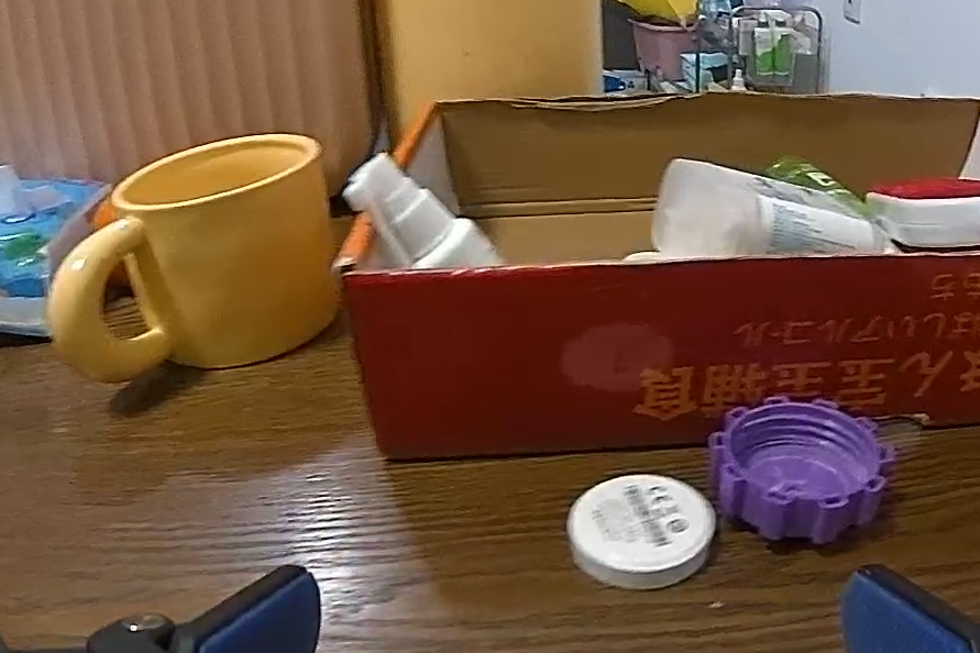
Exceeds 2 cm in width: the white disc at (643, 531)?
Yes.
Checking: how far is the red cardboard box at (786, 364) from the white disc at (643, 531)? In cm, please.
Estimated: 7.2 cm.
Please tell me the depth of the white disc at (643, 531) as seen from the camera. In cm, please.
About 22.4 cm from the camera.
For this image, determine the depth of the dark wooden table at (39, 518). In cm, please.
I'd estimate 24.3 cm.
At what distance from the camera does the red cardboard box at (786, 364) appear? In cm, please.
25.2 cm, roughly.
